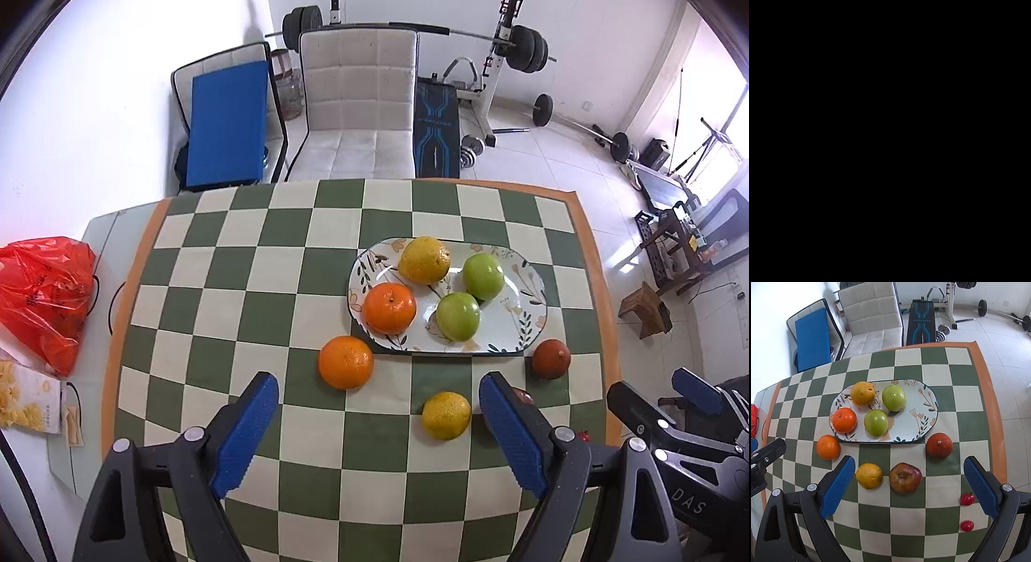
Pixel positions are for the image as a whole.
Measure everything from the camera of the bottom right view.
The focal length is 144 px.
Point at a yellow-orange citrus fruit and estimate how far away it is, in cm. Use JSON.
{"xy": [862, 393], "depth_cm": 30.4}
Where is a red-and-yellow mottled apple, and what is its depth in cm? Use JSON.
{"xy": [906, 477], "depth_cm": 24.6}
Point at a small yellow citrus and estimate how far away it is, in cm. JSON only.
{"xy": [870, 476], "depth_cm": 25.6}
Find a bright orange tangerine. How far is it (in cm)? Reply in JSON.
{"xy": [844, 420], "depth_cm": 29.6}
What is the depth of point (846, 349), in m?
0.87
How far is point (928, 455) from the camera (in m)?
0.30
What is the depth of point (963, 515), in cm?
24.8
